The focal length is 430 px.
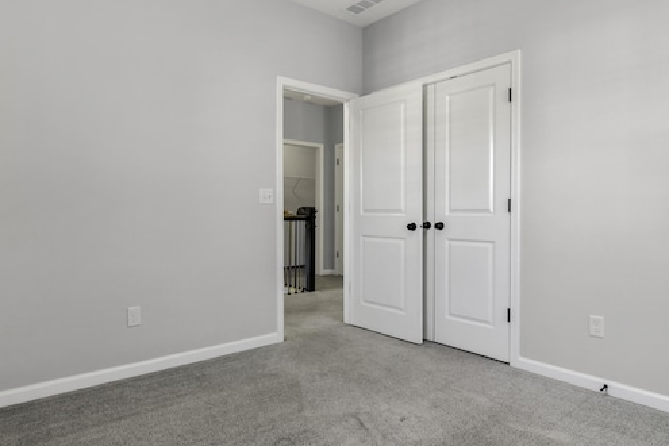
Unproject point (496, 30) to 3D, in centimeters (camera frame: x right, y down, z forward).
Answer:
(111, -133, 299)

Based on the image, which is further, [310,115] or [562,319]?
[310,115]

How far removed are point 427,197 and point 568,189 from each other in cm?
101

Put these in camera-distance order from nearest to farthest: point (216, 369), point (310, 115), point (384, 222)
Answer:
point (216, 369) < point (384, 222) < point (310, 115)

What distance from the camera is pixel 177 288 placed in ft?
9.35

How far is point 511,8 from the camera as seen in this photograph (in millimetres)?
2905

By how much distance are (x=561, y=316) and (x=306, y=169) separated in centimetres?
644

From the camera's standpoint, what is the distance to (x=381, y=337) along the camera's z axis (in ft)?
11.8

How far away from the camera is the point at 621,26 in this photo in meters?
2.46

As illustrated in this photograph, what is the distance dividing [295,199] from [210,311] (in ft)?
19.1

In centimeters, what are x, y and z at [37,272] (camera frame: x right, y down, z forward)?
(-166, 28, 229)

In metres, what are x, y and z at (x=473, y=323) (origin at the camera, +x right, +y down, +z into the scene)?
(1.00, 0.72, 3.15)

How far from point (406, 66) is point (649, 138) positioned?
1851 millimetres

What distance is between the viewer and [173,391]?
8.02 feet

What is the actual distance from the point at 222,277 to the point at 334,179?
414 centimetres

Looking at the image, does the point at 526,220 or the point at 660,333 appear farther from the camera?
the point at 526,220

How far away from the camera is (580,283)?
2.64 meters

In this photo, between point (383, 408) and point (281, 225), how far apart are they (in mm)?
1654

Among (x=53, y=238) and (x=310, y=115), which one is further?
(x=310, y=115)

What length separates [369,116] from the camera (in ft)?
12.4

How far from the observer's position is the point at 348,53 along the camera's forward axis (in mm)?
3879

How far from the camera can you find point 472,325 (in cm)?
315

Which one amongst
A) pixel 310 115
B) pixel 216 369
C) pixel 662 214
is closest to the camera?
pixel 662 214
